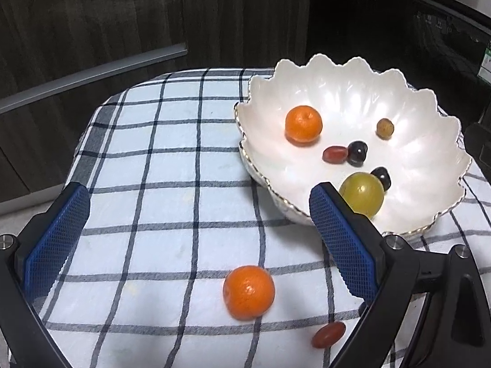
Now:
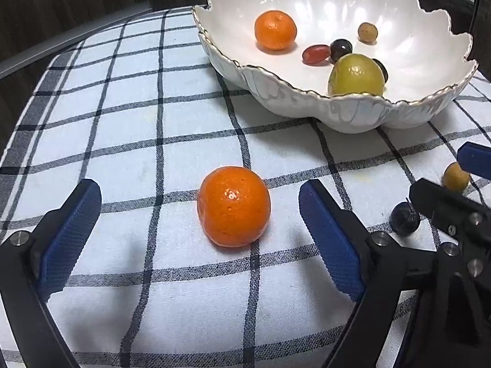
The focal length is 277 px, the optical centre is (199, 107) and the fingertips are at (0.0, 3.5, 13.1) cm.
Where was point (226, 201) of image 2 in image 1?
[245, 295]
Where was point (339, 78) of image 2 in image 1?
[348, 192]
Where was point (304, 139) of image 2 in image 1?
[310, 237]
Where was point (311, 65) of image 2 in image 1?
[330, 163]
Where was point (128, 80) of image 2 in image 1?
[169, 155]
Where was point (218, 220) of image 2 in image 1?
[238, 306]
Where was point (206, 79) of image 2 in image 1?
[237, 165]
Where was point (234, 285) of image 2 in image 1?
[241, 342]
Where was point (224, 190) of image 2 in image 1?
[245, 288]
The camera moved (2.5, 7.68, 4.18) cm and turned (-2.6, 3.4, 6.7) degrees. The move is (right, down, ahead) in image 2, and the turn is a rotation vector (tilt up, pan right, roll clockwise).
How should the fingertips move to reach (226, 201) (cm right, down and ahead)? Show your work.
In image 1: (245, 295)
Lens distortion: too large to triangulate
Depth ~ 12.9 cm
Right of the camera ~ 1.3 cm
Down from the camera ~ 4.6 cm
From the fingertips = (right, down, depth) - fingertips = (1.3, 4.6, 12.9) - (0.0, 3.5, 13.1) = (1.3, 1.1, -0.2) cm
Would the fingertips close on that exact spot? maybe
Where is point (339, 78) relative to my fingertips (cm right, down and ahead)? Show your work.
In image 1: (348, 192)
Lens distortion: too large to triangulate
Depth ~ 18.7 cm
Right of the camera ~ 10.4 cm
Down from the camera ~ -2.2 cm
From the fingertips = (right, down, depth) - fingertips = (10.4, -2.2, 18.7) - (0.0, 3.5, 13.1) = (10.4, -5.7, 5.6) cm
Would the fingertips close on that exact spot? no
